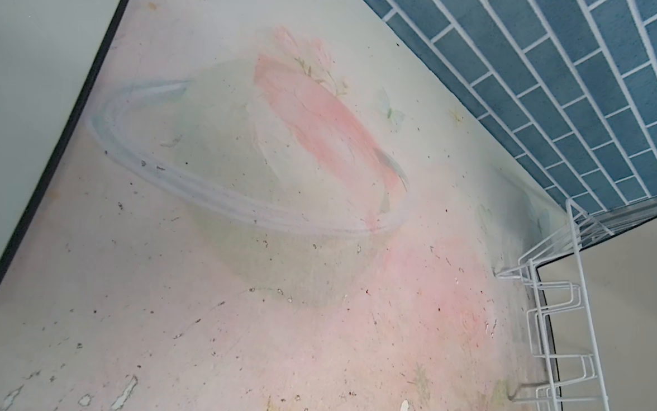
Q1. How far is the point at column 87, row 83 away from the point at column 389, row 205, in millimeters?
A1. Somewhere around 242 millimeters.

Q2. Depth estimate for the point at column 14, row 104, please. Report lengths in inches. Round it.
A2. That's 9 inches.

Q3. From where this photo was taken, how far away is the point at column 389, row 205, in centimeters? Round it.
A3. Its depth is about 38 centimeters.

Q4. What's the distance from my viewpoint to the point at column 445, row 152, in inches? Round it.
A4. 19 inches.

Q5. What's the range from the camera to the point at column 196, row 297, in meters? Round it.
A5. Somewhere near 0.24 meters.

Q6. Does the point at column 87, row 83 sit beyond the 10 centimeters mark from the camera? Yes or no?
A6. Yes

